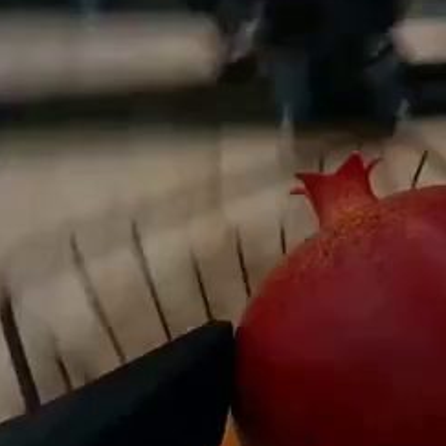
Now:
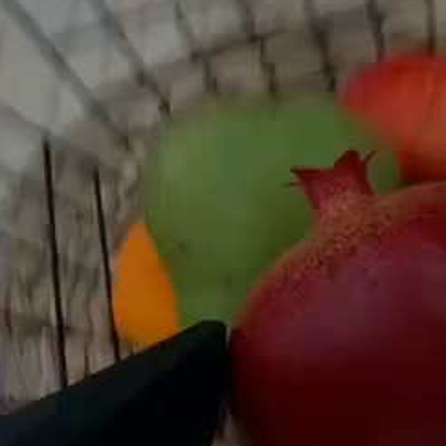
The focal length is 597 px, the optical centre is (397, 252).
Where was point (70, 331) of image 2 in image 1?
out of view
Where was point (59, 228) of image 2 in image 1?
hidden
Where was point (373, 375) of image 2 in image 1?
moved
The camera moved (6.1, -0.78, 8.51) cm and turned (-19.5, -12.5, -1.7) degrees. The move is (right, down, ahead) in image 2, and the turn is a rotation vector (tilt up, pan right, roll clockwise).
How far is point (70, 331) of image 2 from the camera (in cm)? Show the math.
In image 1: out of view, so can't triangulate
Estimated depth ≈ 26.9 cm
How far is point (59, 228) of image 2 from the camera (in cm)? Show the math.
In image 1: hidden, so can't triangulate
Estimated depth ≈ 28.8 cm
